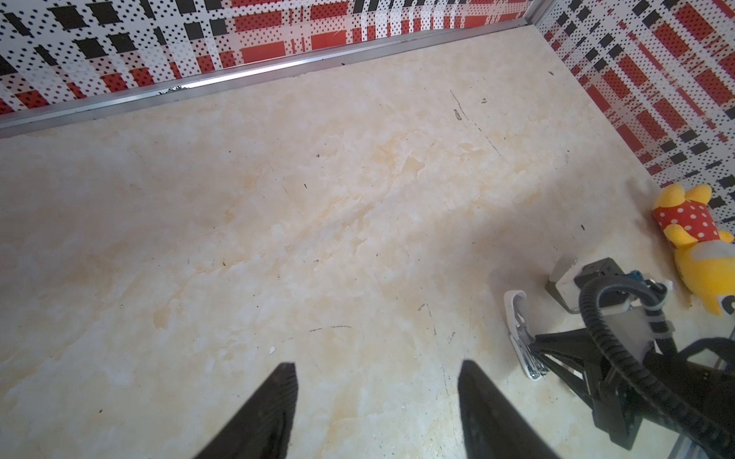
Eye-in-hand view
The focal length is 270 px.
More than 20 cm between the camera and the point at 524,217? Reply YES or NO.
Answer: YES
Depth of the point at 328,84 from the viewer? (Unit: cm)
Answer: The camera is 42.3 cm from the point at 328,84.
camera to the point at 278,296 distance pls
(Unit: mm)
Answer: The camera is 311 mm from the point at 278,296.
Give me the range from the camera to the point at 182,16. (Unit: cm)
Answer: Somewhere near 33.8 cm.
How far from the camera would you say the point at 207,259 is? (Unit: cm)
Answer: Close to 30.6 cm.
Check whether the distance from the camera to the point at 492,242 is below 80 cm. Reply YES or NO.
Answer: YES
